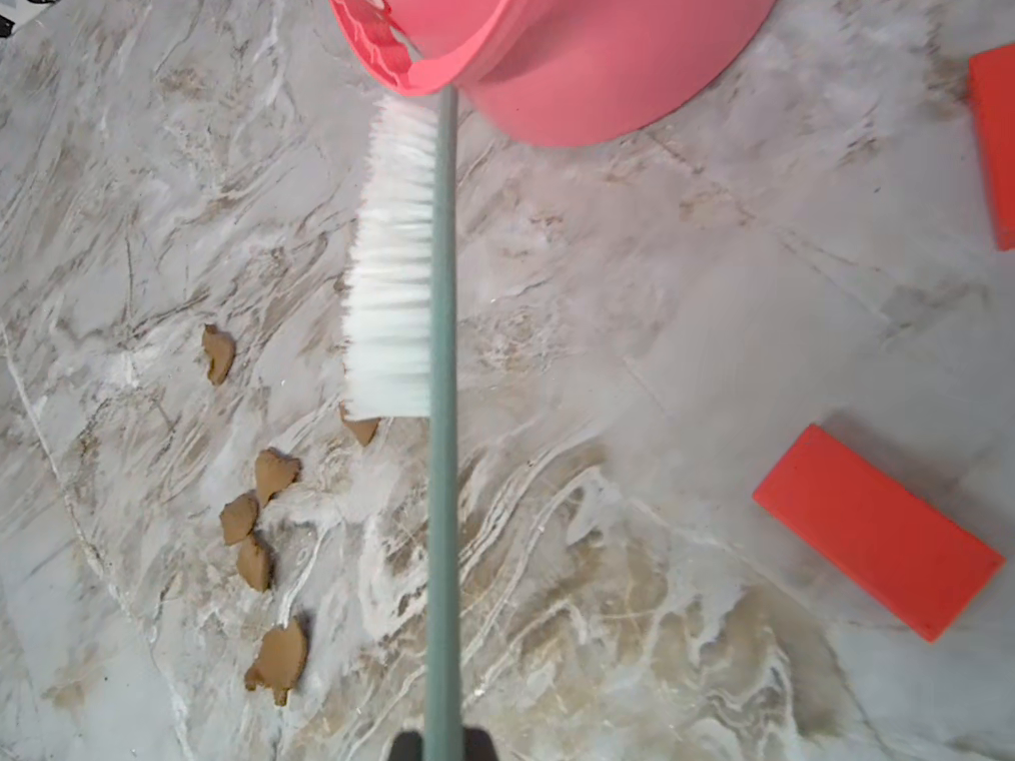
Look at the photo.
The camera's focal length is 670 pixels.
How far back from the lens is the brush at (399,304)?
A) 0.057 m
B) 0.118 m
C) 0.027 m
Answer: B
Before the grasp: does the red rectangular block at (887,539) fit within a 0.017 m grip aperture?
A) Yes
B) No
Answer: B
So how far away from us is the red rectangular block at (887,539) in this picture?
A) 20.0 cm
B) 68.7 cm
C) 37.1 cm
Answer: A
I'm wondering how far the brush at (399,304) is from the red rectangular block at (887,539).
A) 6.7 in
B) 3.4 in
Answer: A
